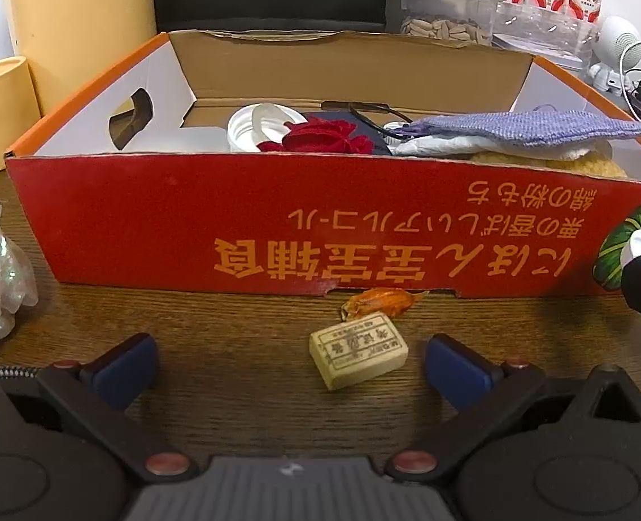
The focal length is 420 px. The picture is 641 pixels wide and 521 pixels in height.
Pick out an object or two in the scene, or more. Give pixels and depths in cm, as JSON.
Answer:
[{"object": "small tan block", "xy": [357, 355], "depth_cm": 14.5}, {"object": "red cardboard box", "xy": [352, 227], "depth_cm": 15.2}, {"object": "orange wrapper", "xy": [380, 300], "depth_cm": 16.7}]

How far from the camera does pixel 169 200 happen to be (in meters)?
0.14

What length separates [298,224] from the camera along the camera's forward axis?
15.1 centimetres

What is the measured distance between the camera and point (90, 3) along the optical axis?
0.26 meters

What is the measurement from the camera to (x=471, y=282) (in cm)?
17.4

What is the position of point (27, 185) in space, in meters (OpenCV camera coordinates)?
(-0.117, -0.029, 0.137)

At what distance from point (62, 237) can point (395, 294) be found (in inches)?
5.63

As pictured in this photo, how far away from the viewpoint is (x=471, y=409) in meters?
0.08

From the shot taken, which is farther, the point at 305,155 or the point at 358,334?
the point at 358,334

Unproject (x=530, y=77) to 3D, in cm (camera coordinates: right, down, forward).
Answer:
(18.9, -15.9, 31.6)

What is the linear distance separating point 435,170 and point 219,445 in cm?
11.6

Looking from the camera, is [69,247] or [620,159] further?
[620,159]

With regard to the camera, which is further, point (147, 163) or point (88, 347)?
point (88, 347)

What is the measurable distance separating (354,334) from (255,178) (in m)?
0.07

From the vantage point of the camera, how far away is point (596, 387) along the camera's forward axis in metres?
0.08

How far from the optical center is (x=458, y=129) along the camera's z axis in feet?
0.65

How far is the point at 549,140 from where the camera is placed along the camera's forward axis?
0.15m

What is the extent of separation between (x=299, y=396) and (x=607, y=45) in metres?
0.61
